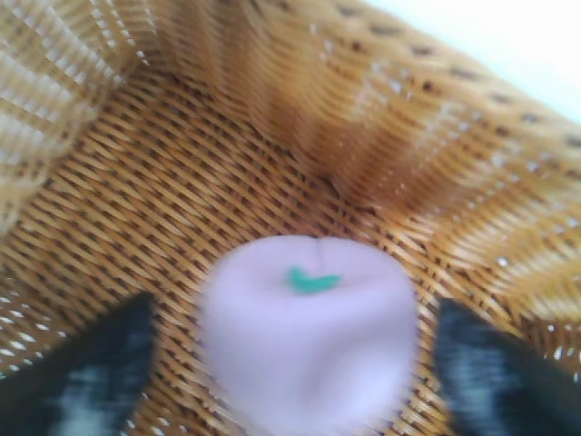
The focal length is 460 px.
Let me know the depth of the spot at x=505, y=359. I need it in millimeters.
100
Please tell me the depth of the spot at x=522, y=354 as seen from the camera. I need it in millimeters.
95
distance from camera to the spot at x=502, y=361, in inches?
4.0
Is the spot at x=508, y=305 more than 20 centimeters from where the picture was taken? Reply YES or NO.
YES
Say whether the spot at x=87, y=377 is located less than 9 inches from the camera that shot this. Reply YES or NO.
YES
